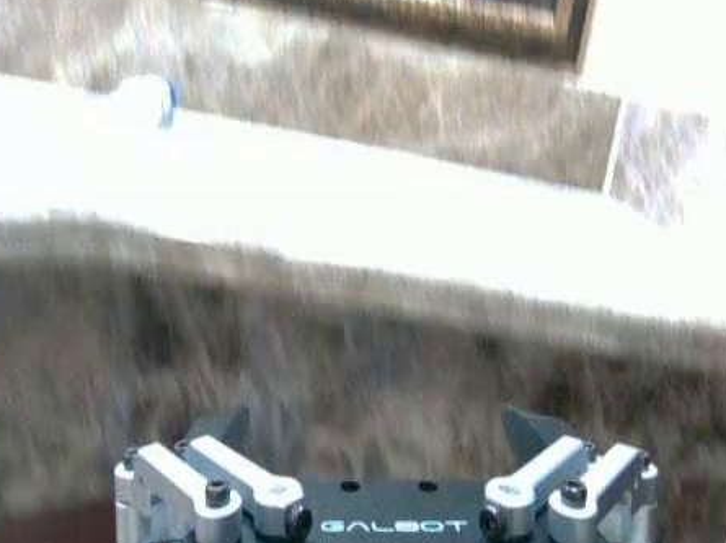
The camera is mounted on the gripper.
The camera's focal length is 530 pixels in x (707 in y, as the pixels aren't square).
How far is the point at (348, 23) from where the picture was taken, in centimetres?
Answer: about 70.3 centimetres
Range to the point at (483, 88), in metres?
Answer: about 0.730 metres
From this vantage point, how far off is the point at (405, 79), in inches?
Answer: about 28.4 inches
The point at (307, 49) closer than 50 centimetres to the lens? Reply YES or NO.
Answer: NO
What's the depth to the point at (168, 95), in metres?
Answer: about 0.651 metres
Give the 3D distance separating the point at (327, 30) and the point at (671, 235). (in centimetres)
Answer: about 46.2 centimetres
